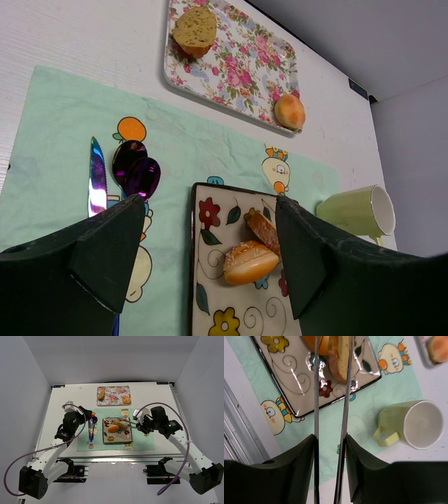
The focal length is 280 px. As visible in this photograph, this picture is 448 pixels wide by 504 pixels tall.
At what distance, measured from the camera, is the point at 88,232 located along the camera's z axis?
0.09 m

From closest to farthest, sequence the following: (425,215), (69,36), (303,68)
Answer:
(69,36)
(303,68)
(425,215)

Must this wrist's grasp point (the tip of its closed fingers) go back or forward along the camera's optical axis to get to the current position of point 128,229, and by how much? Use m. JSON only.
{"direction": "back", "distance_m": 0.027}

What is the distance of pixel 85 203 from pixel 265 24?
0.51m

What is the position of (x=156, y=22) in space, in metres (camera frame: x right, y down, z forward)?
(-0.092, -0.218, 0.401)

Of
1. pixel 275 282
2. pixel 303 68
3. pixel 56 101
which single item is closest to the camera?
pixel 56 101

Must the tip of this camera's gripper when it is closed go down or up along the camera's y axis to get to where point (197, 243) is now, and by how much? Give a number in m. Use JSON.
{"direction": "down", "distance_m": 0.071}

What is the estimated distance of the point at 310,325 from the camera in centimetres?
9.2

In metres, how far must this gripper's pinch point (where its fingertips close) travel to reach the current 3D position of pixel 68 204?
0.19

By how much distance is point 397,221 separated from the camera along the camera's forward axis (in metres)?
0.76

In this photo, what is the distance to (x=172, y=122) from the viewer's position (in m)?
0.37

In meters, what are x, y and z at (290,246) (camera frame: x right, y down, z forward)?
(0.030, 0.032, 0.116)

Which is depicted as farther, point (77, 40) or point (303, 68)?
point (303, 68)

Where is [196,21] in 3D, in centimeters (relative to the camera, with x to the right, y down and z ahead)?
(-3.4, -22.4, 41.0)

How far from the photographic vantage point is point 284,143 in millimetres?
515

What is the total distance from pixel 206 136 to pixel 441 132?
683 mm

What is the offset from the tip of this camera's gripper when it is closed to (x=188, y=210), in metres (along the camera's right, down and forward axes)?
(-0.033, 0.034, 0.205)

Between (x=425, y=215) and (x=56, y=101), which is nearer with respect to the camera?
(x=56, y=101)

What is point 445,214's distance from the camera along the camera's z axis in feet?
2.22

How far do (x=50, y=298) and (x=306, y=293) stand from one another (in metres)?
0.08

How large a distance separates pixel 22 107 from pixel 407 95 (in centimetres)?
93.6

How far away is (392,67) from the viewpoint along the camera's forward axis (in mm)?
731

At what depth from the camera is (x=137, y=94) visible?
0.35m

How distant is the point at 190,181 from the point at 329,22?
1.746 ft

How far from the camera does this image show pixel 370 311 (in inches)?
2.35

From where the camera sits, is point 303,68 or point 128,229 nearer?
point 128,229

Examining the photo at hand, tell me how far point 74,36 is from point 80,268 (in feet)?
1.08
